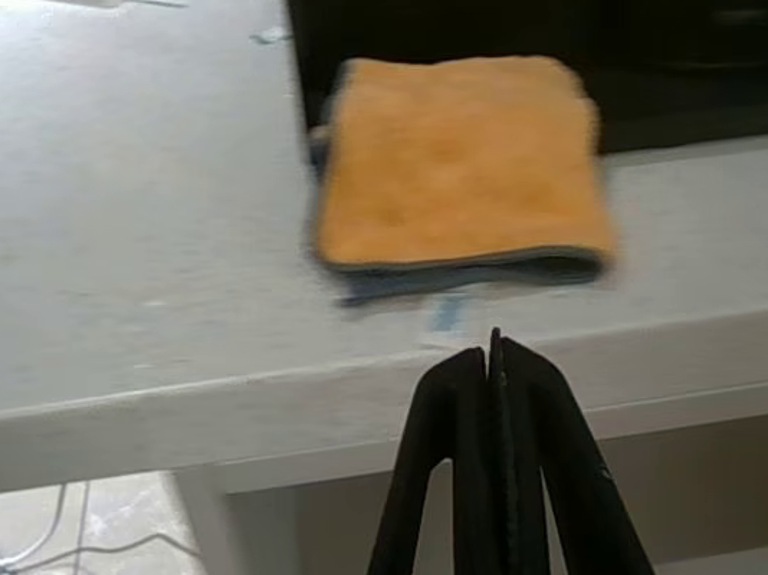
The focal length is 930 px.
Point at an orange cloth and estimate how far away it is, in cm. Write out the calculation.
Position in the image: (463, 183)
Opposite edges: (330, 163), (595, 160)
Apparent size = √((595 − 330)² + (163 − 160)²) = 265 px
Actual size ≈ 11.4 cm
Distance from the camera = focal length × actual size ÷ apparent size = 930 × 11.4 ÷ 265 = 40.0 cm
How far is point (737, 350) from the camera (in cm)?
35.9
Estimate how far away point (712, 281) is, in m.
0.365
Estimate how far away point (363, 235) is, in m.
0.379
